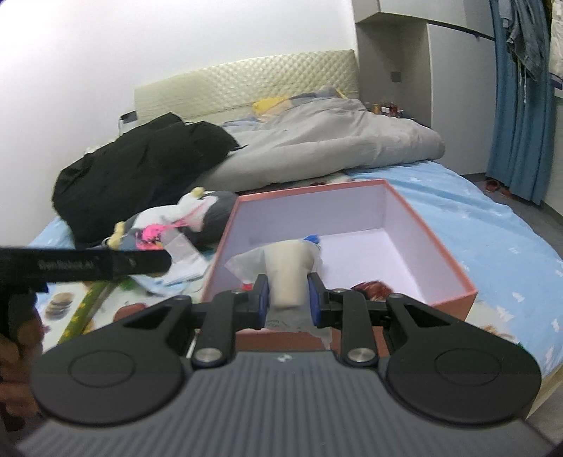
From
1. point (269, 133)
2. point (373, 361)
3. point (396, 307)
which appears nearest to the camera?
point (373, 361)

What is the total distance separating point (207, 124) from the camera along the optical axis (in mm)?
714

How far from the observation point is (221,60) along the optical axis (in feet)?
5.742

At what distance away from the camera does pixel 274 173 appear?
757 mm

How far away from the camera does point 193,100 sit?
180.6cm

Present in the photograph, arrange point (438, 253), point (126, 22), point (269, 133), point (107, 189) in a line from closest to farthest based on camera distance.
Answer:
1. point (438, 253)
2. point (107, 189)
3. point (269, 133)
4. point (126, 22)

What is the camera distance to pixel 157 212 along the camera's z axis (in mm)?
539

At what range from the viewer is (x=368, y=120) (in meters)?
1.185

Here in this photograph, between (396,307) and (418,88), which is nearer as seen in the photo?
(396,307)

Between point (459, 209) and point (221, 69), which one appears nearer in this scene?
point (459, 209)

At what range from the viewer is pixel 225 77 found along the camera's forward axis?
1763 millimetres

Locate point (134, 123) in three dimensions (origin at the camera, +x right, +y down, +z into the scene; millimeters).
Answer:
(-1316, -821, 1885)

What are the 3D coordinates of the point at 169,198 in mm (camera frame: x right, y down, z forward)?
(-323, -55, 672)

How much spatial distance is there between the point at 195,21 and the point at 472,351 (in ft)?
7.687

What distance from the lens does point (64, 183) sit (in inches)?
24.65

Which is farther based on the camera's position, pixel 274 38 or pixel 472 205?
pixel 274 38

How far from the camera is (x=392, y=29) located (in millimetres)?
1572

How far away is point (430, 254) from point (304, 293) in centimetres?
27.6

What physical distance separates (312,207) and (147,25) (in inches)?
87.57

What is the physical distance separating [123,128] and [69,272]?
235.3 cm

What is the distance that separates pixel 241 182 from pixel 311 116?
29.18 inches

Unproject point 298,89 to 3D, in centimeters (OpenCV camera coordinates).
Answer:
(9.2, -97.2, 180.6)

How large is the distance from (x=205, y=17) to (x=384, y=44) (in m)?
1.452
